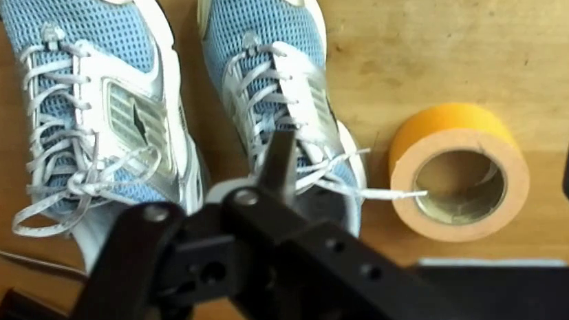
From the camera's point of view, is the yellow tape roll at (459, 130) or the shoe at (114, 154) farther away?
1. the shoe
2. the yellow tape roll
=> 2
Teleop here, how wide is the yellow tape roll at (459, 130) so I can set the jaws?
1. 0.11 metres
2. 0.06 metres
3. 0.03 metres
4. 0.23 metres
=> 1
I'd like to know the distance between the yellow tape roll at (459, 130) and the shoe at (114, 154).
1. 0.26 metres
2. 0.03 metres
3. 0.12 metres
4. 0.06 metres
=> 1
